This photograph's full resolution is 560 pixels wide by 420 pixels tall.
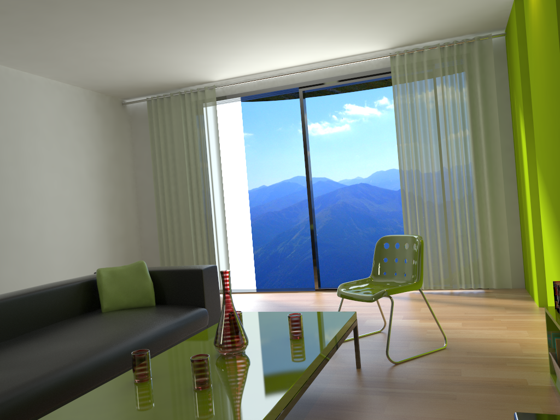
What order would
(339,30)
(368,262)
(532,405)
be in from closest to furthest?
(532,405) → (339,30) → (368,262)

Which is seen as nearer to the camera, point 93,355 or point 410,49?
point 93,355

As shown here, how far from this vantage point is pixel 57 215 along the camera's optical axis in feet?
17.2

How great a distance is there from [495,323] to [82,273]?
431 cm

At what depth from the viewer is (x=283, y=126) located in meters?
12.0

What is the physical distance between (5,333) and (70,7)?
2350 mm

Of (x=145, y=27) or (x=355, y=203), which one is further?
(x=355, y=203)

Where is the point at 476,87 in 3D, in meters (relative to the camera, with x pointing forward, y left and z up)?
(4.97, -2.02, 1.26)

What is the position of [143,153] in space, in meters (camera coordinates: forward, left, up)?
(6.52, 1.83, 0.76)

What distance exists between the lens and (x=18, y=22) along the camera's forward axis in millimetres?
3784

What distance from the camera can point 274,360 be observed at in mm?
2169

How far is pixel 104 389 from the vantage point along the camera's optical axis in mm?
1967

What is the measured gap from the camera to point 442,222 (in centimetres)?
510

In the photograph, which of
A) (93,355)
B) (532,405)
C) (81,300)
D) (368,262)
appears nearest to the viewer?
(532,405)

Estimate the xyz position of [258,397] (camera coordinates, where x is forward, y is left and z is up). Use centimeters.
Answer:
(175, 8, -68)

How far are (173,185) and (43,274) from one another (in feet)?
6.20

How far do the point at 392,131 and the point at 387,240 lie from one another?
328 inches

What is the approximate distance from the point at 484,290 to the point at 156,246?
407 centimetres

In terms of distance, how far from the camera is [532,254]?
13.9ft

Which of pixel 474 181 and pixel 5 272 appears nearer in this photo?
pixel 5 272

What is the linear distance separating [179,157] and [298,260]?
6.35 metres

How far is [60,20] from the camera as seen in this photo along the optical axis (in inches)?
150

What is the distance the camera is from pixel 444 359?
3.02 m
